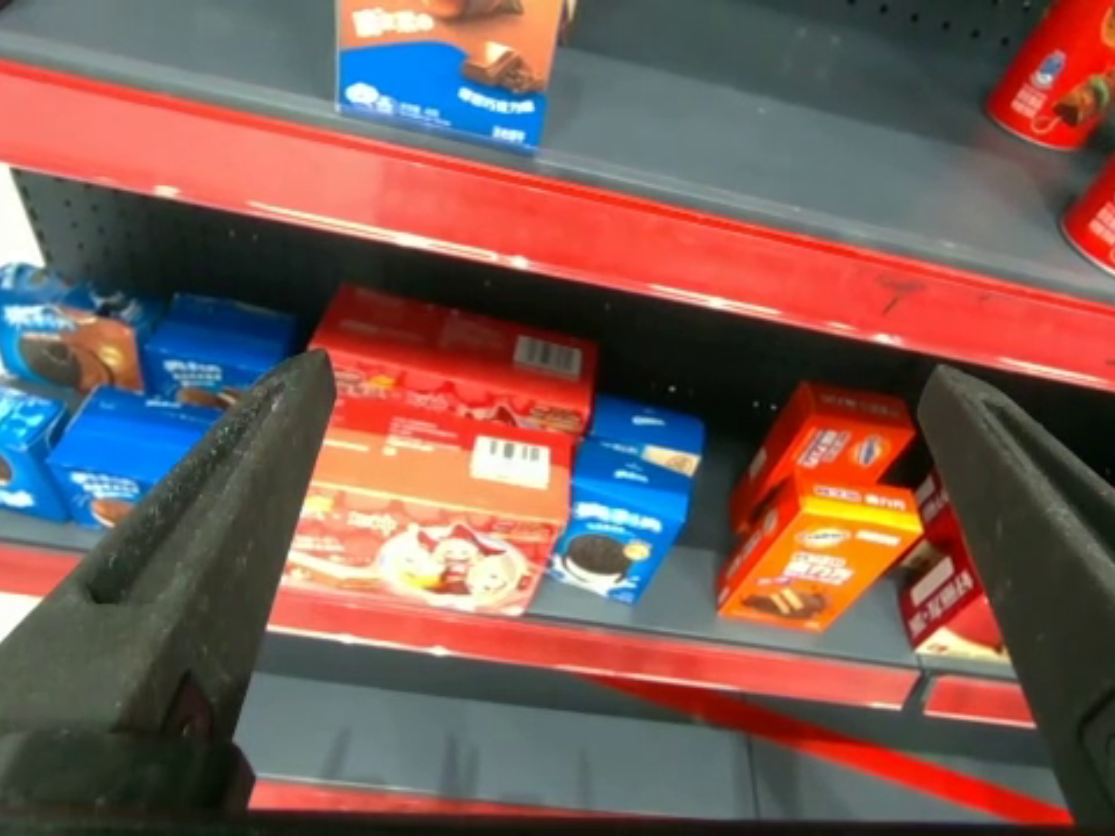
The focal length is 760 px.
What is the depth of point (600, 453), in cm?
65.8
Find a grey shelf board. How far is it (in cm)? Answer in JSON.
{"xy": [786, 117], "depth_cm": 42.5}
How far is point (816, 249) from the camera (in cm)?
35.5
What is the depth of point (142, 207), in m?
0.69
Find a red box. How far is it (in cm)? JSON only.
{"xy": [435, 358], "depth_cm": 63.6}
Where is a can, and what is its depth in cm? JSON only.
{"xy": [1090, 45], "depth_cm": 44.4}
